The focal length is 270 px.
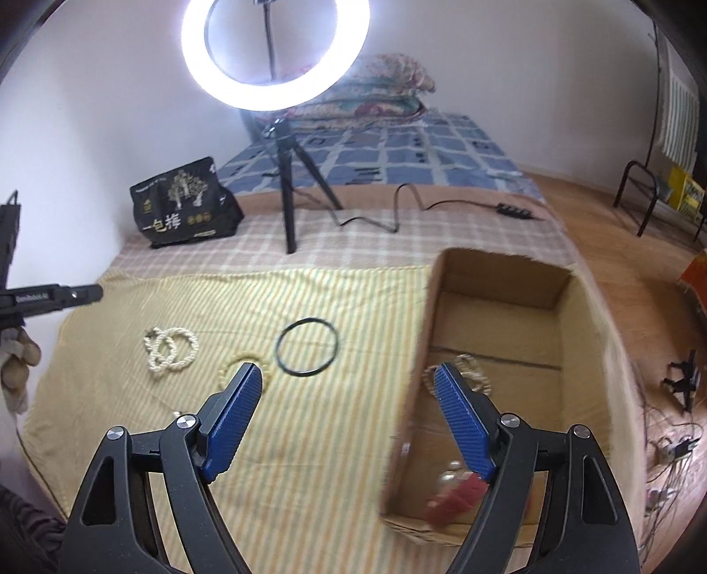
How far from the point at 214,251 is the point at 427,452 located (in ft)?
1.421

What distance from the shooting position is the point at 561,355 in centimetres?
22.1

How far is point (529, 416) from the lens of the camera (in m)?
0.194

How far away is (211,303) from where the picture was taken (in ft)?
1.125

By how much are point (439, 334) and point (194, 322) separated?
0.306m

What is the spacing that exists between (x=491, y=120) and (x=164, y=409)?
177.1 cm

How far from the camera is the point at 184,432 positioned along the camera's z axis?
0.064 m

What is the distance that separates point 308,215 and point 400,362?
1.040ft

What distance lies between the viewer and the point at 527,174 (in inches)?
50.60

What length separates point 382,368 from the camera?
25.7 cm

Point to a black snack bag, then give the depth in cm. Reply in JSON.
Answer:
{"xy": [186, 205], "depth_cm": 42.4}

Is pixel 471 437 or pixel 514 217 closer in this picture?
pixel 471 437

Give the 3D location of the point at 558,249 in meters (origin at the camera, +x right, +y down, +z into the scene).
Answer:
(0.340, -0.071, 0.341)

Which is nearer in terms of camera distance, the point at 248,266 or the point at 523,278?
the point at 523,278

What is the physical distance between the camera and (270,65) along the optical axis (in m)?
0.250

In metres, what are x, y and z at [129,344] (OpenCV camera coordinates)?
(-0.328, 0.076, 0.305)

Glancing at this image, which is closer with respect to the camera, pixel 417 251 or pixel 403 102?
pixel 417 251

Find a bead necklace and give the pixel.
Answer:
(464,369)

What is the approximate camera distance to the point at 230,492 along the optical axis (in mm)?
182
